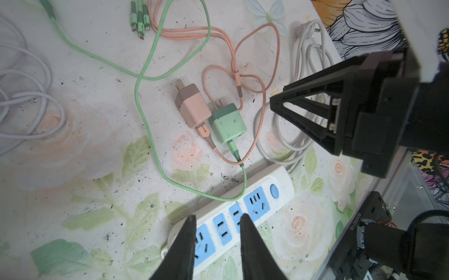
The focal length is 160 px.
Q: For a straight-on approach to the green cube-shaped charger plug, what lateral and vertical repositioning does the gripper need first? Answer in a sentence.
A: Adjust 0.8 cm to the right and 0.5 cm up.
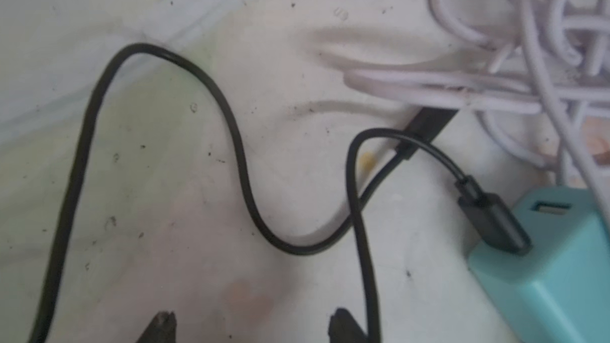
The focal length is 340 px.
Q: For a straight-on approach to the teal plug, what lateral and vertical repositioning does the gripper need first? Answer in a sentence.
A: Adjust 8.8 cm to the right and 0.7 cm up.
